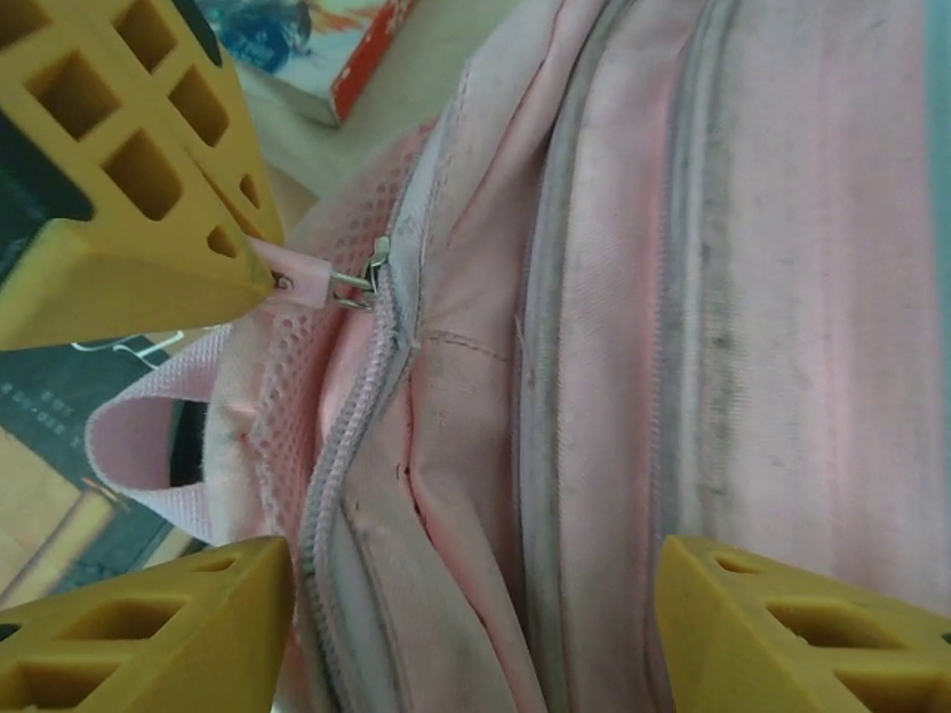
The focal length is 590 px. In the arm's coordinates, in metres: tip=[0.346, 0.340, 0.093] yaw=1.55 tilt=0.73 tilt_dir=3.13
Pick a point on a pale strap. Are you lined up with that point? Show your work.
Pale strap: at (127, 431)
Where the gripper would land if lowered vertically: (477, 557)
Error right in the image ≈ -0.092 m
Error up in the image ≈ 0.027 m
Image right, in the arm's axes = (cos(yaw), sin(yaw)) = (cos(1.55), sin(1.55)) = (0.021, 1.000)
Image up, in the arm's axes = (-sin(yaw), cos(yaw)) = (-1.000, 0.021)
Move = error right · image right + error up · image up = -0.092 · (0.021, 1.000) + 0.027 · (-1.000, 0.021) = (-0.029, -0.091) m
Goal = tip + move = (0.346, 0.340) + (-0.029, -0.091) = (0.317, 0.249) m
Length of the move = √((-0.029)² + (-0.091)²) = 0.096 m
Lined up (within 0.02 m)? 0.096 ≥ 0.02, so no
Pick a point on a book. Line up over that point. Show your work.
Book: at (308, 55)
Where the gripper would land if lowered vertically: (477, 557)
Error right in the image ≈ -0.056 m
Error up in the image ≈ 0.150 m
Image right, in the arm's axes = (cos(yaw), sin(yaw)) = (cos(1.55), sin(1.55)) = (0.021, 1.000)
Image up, in the arm's axes = (-sin(yaw), cos(yaw)) = (-1.000, 0.021)
Move = error right · image right + error up · image up = -0.056 · (0.021, 1.000) + 0.150 · (-1.000, 0.021) = (-0.151, -0.053) m
Goal = tip + move = (0.346, 0.340) + (-0.151, -0.053) = (0.195, 0.287) m
Length of the move = √((-0.151)² + (-0.053)²) = 0.160 m
Lined up to begin with (within 0.02 m)? 0.160 ≥ 0.02, so no
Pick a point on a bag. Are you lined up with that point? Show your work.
Bag: at (751, 297)
Where the gripper would land if lowered vertically: (477, 557)
Error right in the image ≈ 0.053 m
Error up in the image ≈ 0.048 m
Image right, in the arm's axes = (cos(yaw), sin(yaw)) = (cos(1.55), sin(1.55)) = (0.021, 1.000)
Image up, in the arm's axes = (-sin(yaw), cos(yaw)) = (-1.000, 0.021)
Move = error right · image right + error up · image up = 0.053 · (0.021, 1.000) + 0.048 · (-1.000, 0.021) = (-0.047, 0.054) m
Goal = tip + move = (0.346, 0.340) + (-0.047, 0.054) = (0.299, 0.394) m
Length of the move = √((-0.047)² + 0.054²) = 0.072 m
Lined up (within 0.02 m)? 0.072 ≥ 0.02, so no
